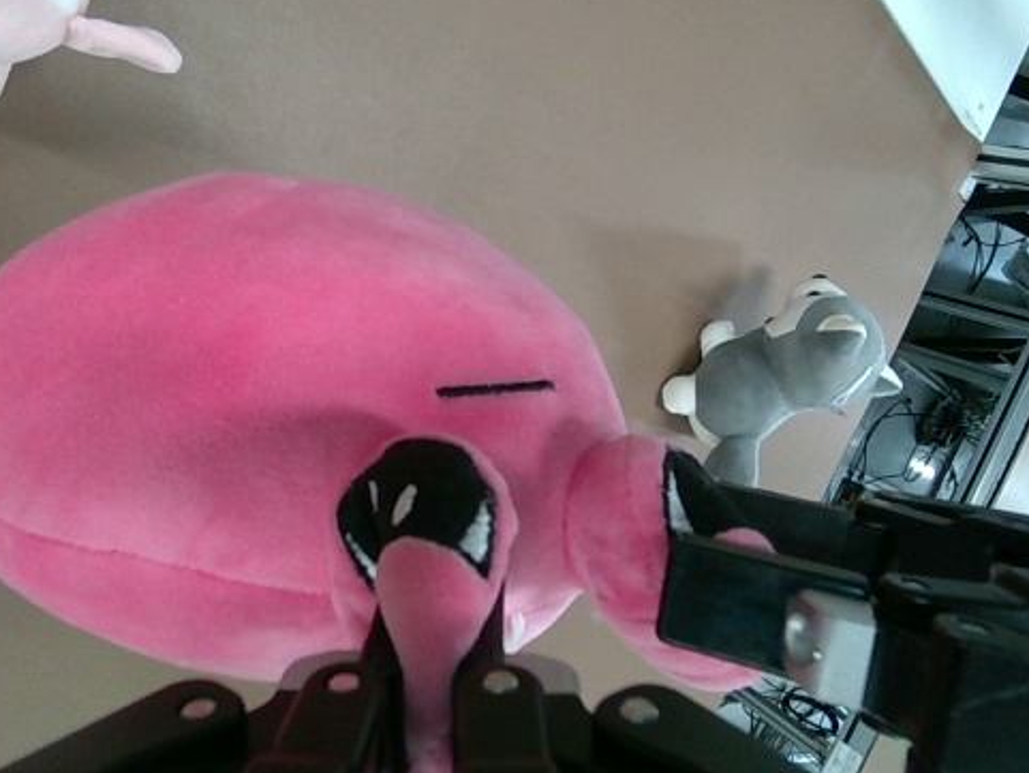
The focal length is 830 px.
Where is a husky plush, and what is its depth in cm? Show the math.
Position in the image: (818, 356)
Endpoints: (693, 430), (870, 313)
Size in the image = √((870 - 693)² + (430 - 313)²) = 212 px
True size ≈ 19.4 cm
Distance = focal length · true size / size in the image = 830 · 19.4 / 212 = 76.0 cm
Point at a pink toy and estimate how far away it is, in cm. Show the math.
Position in the image: (253, 410)
Endpoints: (263, 678), (488, 245)
Size in the image = √((488 - 263)² + (678 - 245)²) = 488 px
True size ≈ 11.7 cm
Distance = focal length · true size / size in the image = 830 · 11.7 / 488 = 19.9 cm
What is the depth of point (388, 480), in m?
0.156
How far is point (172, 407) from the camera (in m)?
0.183
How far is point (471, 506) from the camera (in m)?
0.150
